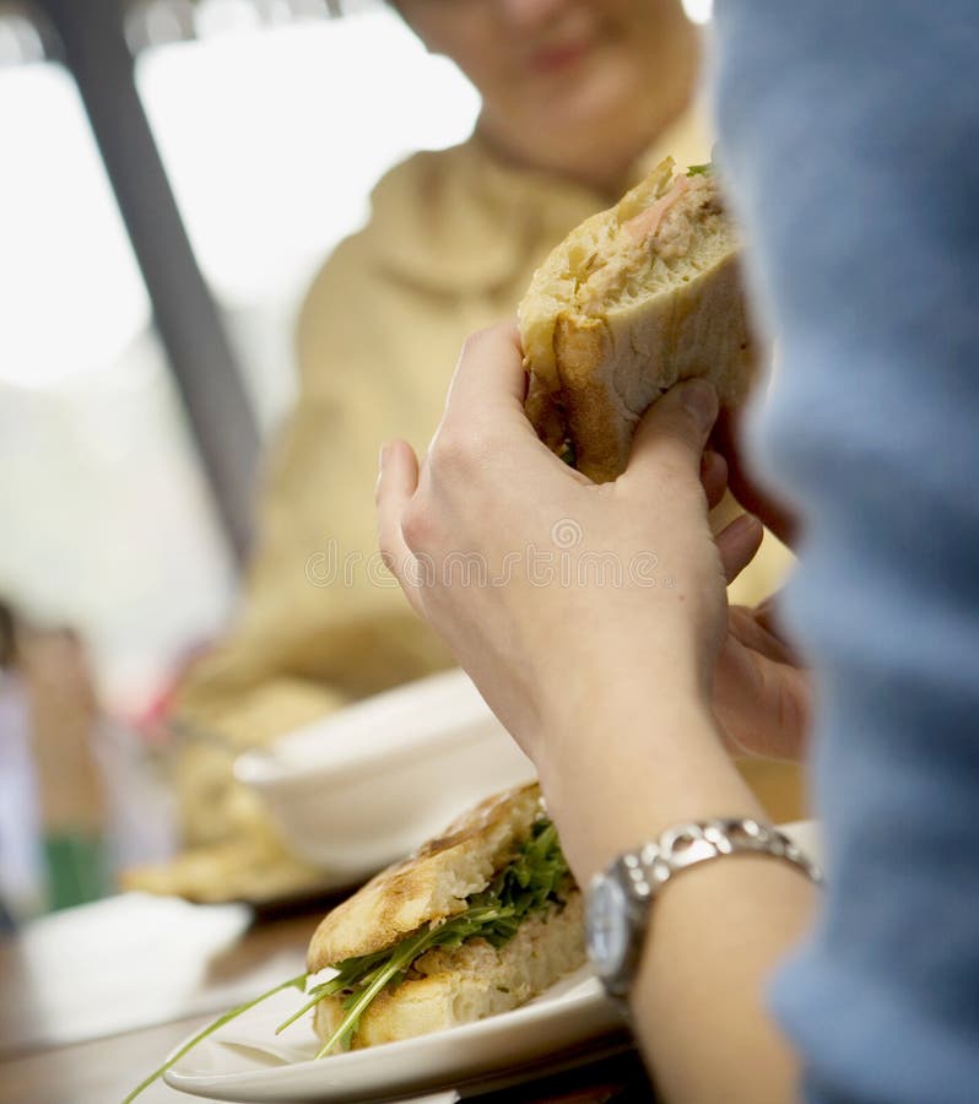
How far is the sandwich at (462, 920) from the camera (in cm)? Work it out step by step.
Opposite edges: (309, 995), (579, 890)
Physical size: about 13.6 cm
Apparent size = sqrt((579 - 309)^2 + (995 - 890)^2) = 290 px
Focal length: about 1470 px
Distance = focal length * physical size / apparent size = 1470 * 13.6 / 290 = 68.9 cm
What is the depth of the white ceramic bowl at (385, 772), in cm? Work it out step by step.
Opposite edges: (277, 829), (498, 719)
Physical size: about 19.2 cm
Apparent size = sqrt((498 - 277)^2 + (829 - 719)^2) = 247 px
Distance = focal length * physical size / apparent size = 1470 * 19.2 / 247 = 114.3 cm
